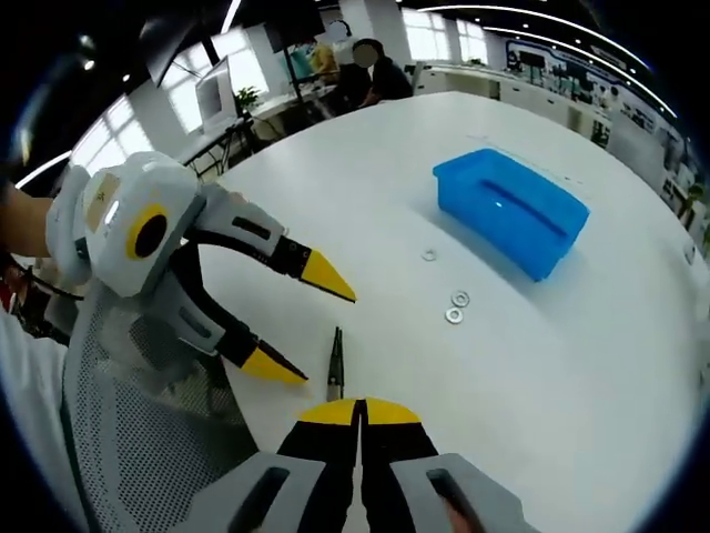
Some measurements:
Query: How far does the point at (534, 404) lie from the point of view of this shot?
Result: 12.7 cm
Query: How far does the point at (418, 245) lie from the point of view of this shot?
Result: 23.9 cm
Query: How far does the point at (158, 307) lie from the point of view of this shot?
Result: 10.6 cm
